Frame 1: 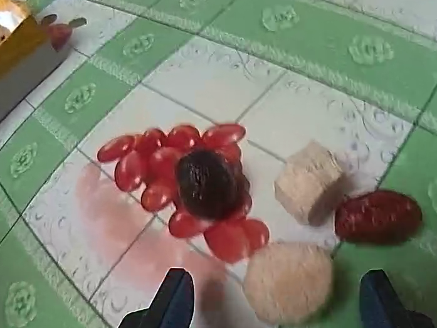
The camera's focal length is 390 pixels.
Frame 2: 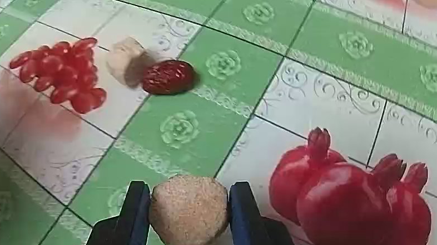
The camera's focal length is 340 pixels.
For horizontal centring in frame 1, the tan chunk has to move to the left.
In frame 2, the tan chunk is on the left.
